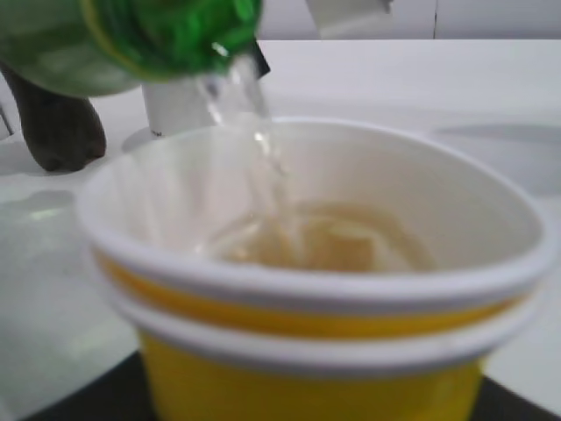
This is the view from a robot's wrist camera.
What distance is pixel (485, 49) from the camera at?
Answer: 553 mm.
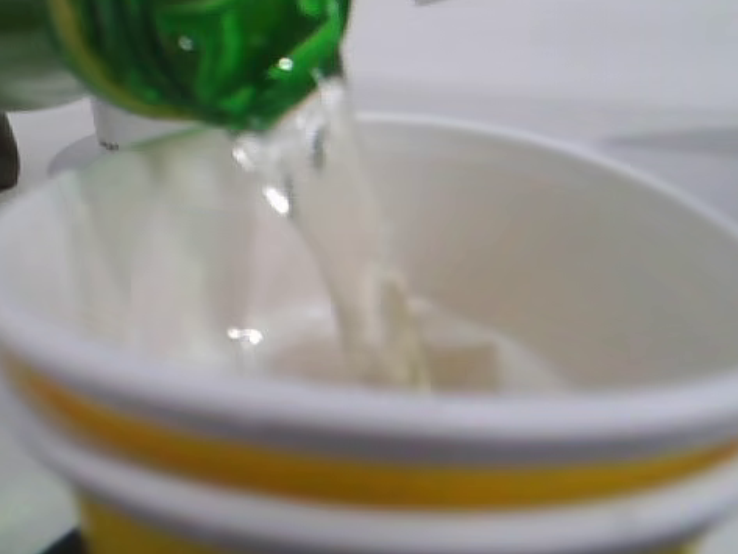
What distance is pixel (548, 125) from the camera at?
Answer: 403 mm.
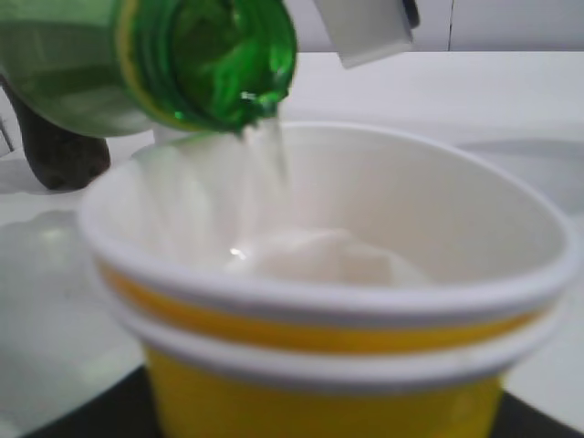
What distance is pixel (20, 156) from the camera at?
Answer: 440 mm.
